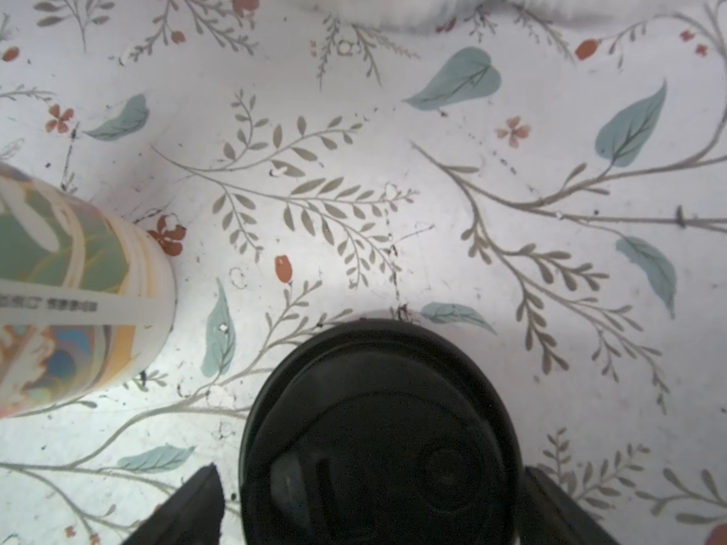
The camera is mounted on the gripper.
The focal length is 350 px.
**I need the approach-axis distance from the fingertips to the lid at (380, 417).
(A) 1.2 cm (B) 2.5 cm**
A

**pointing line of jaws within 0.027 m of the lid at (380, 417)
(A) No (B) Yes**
B

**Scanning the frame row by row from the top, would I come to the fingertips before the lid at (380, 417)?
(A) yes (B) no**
B

